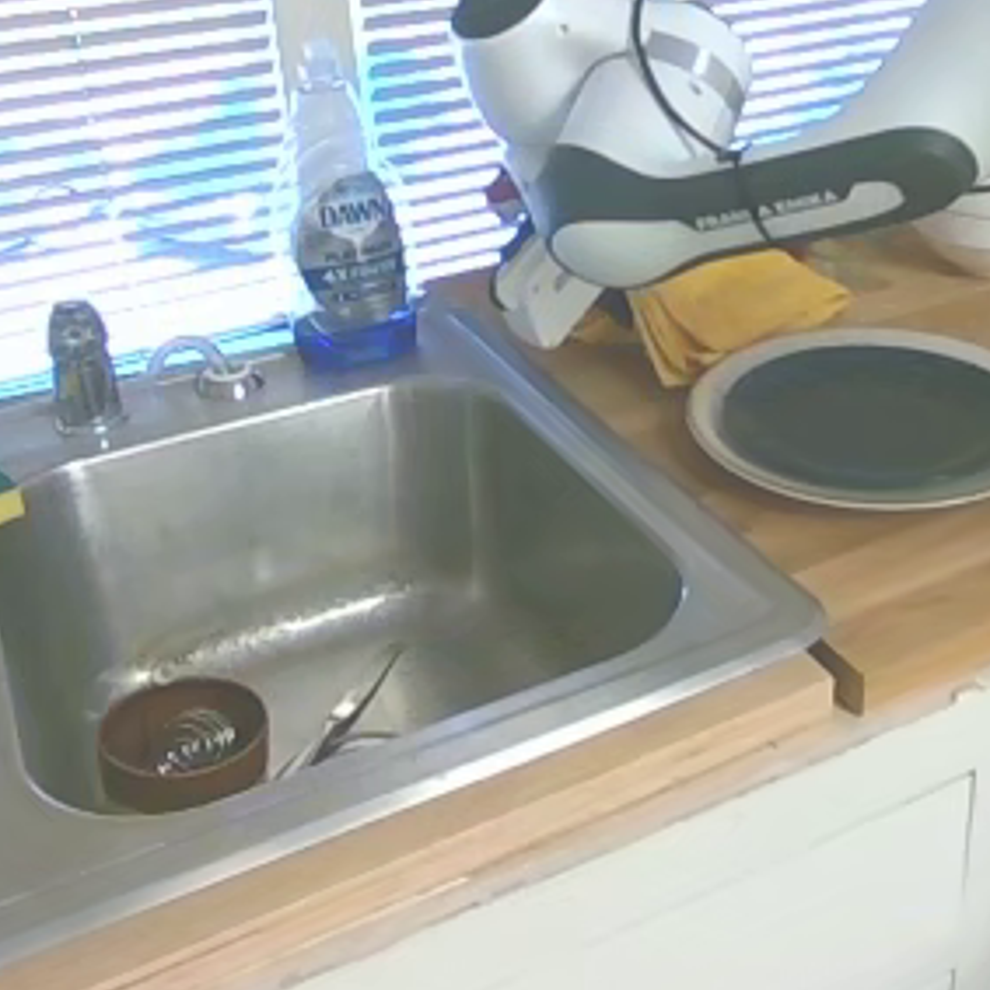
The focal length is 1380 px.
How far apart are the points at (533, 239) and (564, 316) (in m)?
0.07
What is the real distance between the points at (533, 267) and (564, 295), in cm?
4.5
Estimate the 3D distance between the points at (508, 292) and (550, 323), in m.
0.04
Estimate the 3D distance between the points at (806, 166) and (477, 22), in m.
0.23
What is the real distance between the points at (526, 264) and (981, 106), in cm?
36.1
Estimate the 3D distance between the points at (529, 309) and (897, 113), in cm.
34.2
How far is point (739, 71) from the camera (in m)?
0.82
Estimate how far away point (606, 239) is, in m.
0.76
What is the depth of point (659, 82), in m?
0.79
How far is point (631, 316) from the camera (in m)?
1.06
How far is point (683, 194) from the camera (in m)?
0.73
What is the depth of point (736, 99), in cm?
81.4
